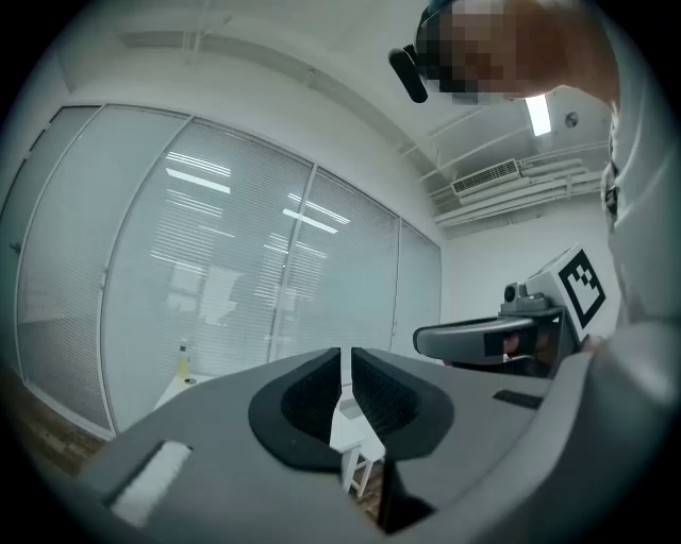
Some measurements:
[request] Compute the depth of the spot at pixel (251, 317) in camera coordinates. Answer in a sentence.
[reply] Its depth is about 0.86 meters.
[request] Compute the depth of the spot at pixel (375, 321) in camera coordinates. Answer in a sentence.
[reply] Its depth is about 1.37 meters.
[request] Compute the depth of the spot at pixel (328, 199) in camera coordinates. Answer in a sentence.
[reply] Its depth is about 1.25 meters.
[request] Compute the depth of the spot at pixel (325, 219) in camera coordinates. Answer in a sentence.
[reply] Its depth is about 1.21 meters.
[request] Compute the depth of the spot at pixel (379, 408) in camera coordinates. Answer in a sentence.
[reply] Its depth is about 0.08 meters.
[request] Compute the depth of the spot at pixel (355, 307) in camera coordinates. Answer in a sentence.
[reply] Its depth is about 1.28 meters.
